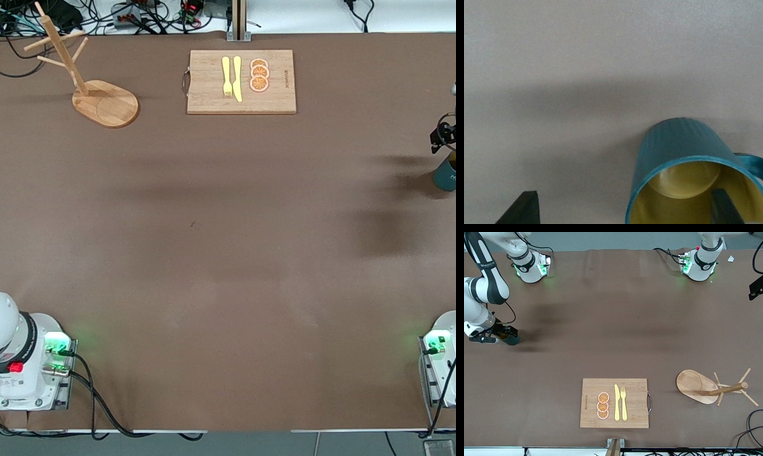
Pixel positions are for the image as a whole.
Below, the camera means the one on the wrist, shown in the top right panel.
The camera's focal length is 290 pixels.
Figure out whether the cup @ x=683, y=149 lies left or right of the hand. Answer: Right.
